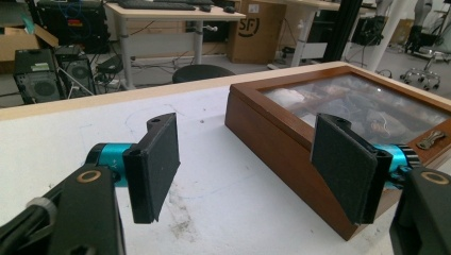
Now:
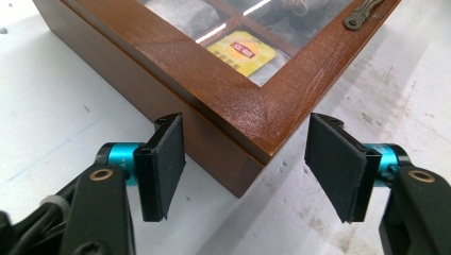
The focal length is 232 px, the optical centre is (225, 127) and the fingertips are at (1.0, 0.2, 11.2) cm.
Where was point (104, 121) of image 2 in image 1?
[258, 176]
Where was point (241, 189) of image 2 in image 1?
[348, 234]
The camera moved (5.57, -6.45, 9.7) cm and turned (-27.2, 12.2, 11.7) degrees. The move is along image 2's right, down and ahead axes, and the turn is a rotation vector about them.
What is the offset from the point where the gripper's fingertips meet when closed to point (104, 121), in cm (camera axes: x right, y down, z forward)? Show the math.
In image 1: (258, 176)
Lens distortion: small
Without the rotation = (258, 176) rotated by (27.2, -12.2, -11.7) degrees = (206, 61)
Shift in x = 206 - 104 = 102 px
Pixels from centre = 206 - 225 = -19 px
Depth = (focal length * move right - pixels from centre * move ahead) / shift = (232 * 5.57 - (-19) * 9.7) / 102 = (1292.24 - (-184.3)) / 102 = 1476.54 / 102 = 14.5 cm
Right of the camera = (x - centre x) * depth / focal length = (104 - 225) * 14.5 / 232 = -7.6 cm
Down from the camera = (y - centre y) * depth / focal length = (121 - 127) * 14.5 / 232 = -0.4 cm
From the fingertips = (right, down, depth) - fingertips = (-7.6, -0.4, 14.5) - (1.0, 0.2, 11.2) = (-8.6, -0.6, 3.3) cm
Is that point where the fingertips would close? no
